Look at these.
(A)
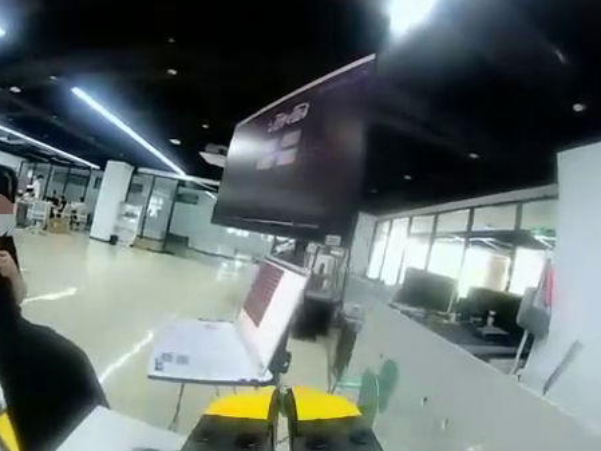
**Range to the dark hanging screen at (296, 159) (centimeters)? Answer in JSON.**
{"result_cm": 55}

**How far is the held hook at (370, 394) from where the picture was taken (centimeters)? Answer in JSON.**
{"result_cm": 20}

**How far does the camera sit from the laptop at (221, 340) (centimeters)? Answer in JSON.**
{"result_cm": 68}

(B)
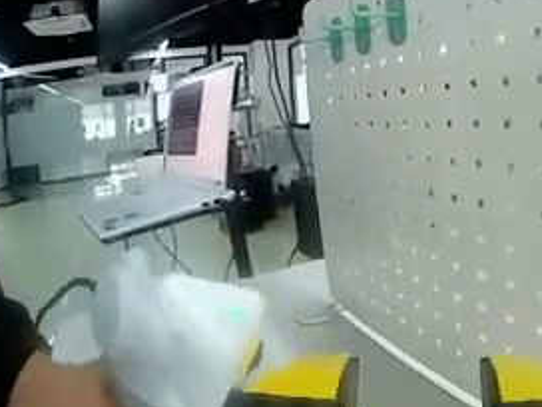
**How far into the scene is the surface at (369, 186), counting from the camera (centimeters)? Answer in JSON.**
{"result_cm": 38}

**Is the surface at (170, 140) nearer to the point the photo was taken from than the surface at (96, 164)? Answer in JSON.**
{"result": true}

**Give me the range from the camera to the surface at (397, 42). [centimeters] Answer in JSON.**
{"result_cm": 30}

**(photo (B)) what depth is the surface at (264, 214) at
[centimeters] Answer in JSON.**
{"result_cm": 432}

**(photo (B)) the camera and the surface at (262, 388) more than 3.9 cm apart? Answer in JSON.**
{"result": true}

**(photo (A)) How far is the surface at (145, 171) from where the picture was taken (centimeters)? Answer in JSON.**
{"result_cm": 535}

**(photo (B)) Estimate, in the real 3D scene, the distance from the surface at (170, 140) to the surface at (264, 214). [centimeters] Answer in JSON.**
{"result_cm": 334}

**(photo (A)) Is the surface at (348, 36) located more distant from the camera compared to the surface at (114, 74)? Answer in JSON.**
{"result": false}

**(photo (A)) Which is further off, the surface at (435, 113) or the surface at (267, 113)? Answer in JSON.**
{"result": "surface at (435, 113)"}

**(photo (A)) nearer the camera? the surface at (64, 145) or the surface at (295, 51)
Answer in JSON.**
{"result": "surface at (295, 51)"}

